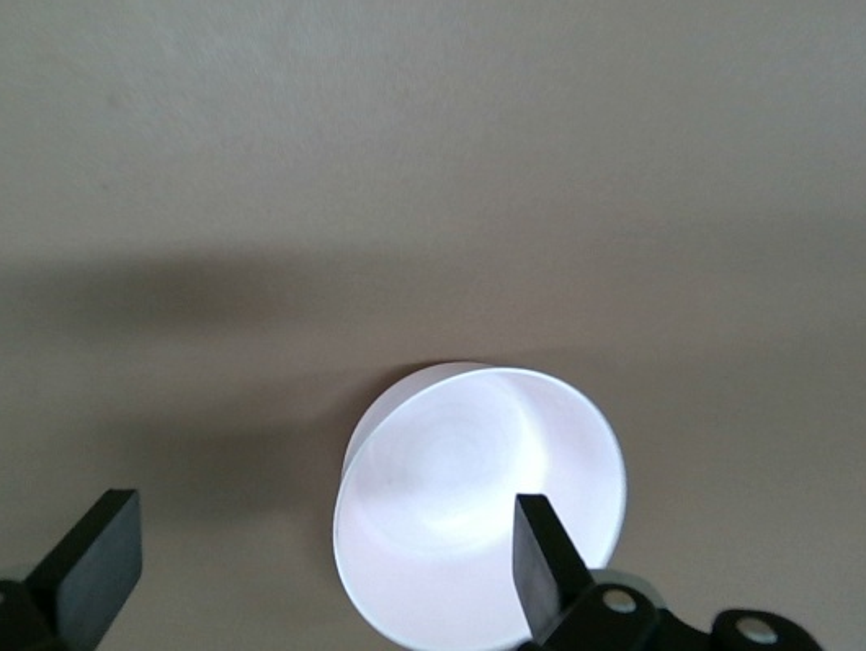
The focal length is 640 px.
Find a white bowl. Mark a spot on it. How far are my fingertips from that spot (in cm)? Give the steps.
Where the fingertips would meet: pixel (329, 505), depth: about 16.4 cm
White bowl: pixel (464, 437), depth: about 28.0 cm
Forward = object depth - fingertip depth = 28.0 - 16.4 = 11.6 cm
Right of the fingertips: about 5.3 cm
Down from the fingertips: about 1.4 cm
Straight-line distance = sqrt(forward^2 + right^2 + down^2) = sqrt(11.6^2 + 5.3^2 + 1.4^2) = 12.8 cm
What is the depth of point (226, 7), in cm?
23.5
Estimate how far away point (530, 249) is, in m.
0.275
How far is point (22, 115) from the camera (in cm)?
22.6
